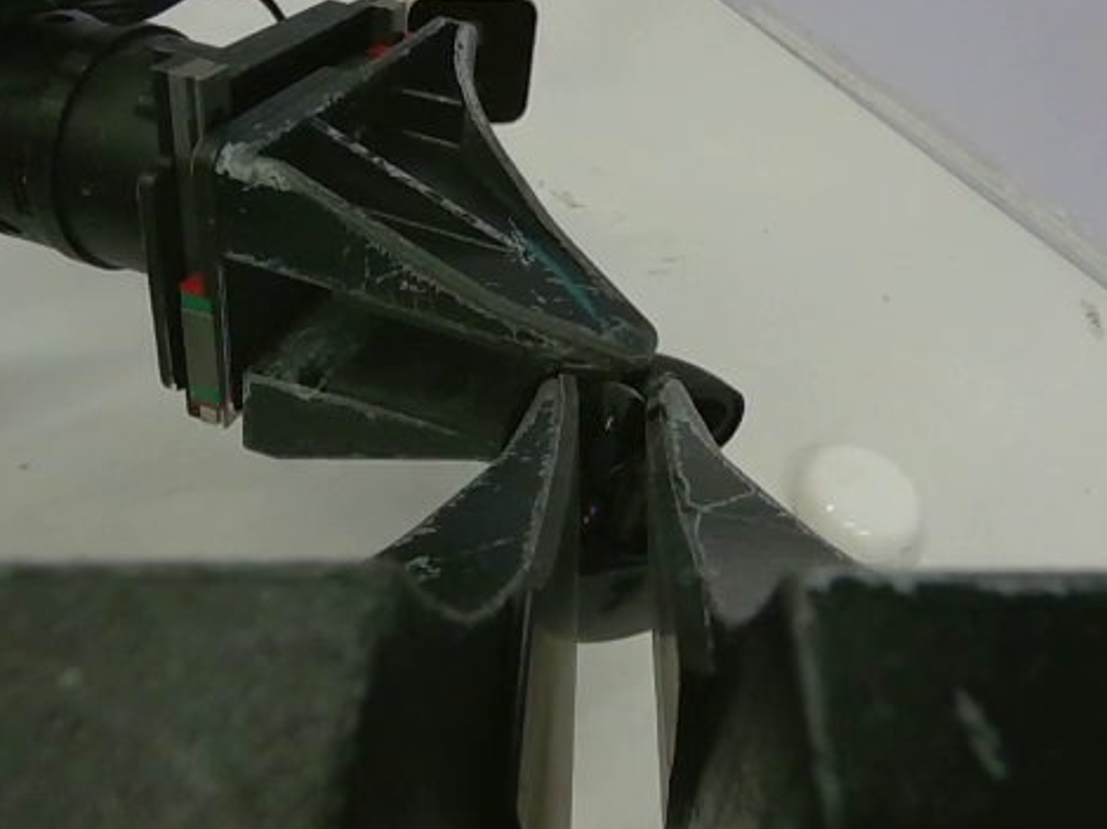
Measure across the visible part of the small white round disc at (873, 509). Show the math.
True span ≈ 4.8 cm
Edge pixels: (800, 473), (920, 533)
Apparent span = √((920 − 800)² + (533 − 473)²) = 134 px
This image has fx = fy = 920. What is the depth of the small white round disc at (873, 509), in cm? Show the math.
Depth = focal length × true span ÷ apparent span = 920 × 4.8 ÷ 134 = 33.0 cm
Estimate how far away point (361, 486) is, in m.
0.317
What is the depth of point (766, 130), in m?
0.581
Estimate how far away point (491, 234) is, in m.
0.176
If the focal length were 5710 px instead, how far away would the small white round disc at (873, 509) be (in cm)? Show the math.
Depth = focal length × true span ÷ apparent span = 5710 × 4.8 ÷ 134 = 204.5 cm
